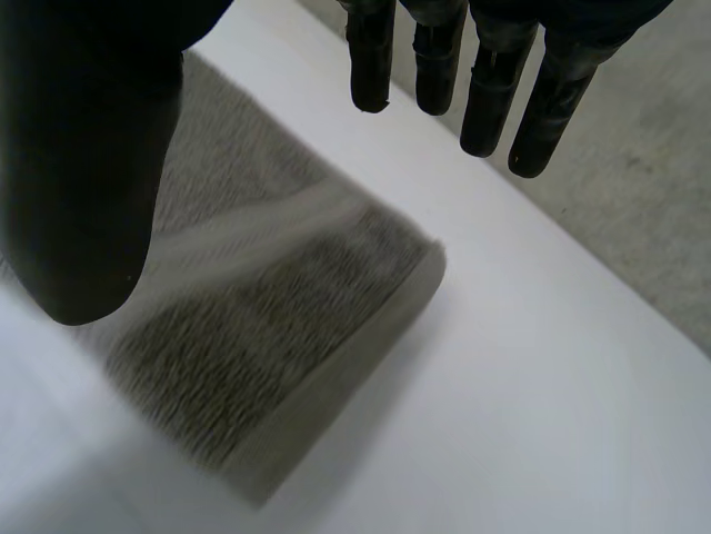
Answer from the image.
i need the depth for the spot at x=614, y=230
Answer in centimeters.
52.5 cm
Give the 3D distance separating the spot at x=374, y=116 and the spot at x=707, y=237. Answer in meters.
0.394 m
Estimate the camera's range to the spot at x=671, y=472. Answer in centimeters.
30.9 cm
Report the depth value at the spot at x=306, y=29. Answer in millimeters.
575 mm
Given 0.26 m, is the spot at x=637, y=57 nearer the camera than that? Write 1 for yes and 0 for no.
0
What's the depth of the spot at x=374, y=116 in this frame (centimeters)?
51.0 cm
